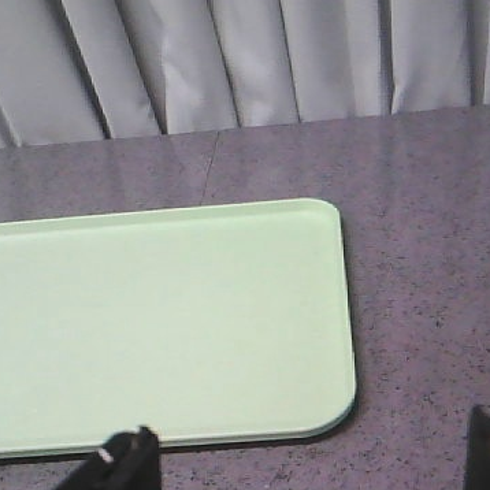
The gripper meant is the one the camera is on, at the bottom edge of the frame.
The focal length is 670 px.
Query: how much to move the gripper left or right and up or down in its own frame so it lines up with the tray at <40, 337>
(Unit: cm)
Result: Move the gripper 18.5 centimeters left and 12.7 centimeters down.
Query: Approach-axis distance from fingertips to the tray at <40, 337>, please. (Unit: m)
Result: That'd be 0.335 meters.
